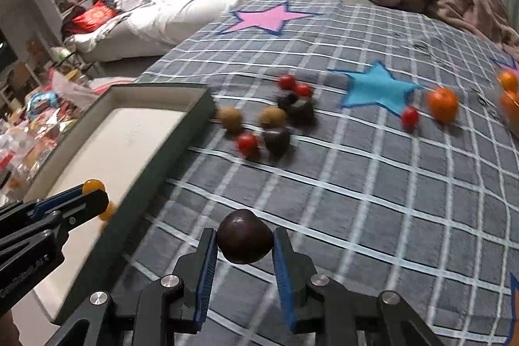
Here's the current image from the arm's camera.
If the photo were rotated 180 degrees, would the red tomato at x=410, y=115 be to the left or right of the dark purple plum? left
Is it wrong to say the dark purple plum isn't to the right of the tangerine at x=442, y=103? no
Suppose two copies of the box at x=154, y=90 slid sideways at the same speed in opposite directions. Which way, right or left, is the one that exits the photo last going? right
